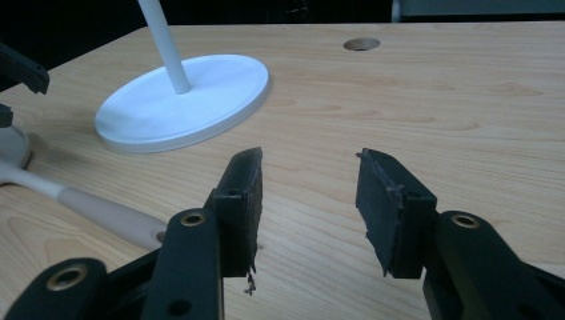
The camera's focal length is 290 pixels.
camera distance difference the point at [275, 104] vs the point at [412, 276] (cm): 23.7
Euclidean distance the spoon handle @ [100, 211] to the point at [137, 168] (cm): 6.4
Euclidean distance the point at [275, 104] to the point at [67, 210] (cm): 21.4
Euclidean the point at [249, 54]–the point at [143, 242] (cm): 33.7
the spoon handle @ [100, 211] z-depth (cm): 21.2
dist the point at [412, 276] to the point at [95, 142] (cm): 34.2
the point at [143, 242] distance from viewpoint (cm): 18.9
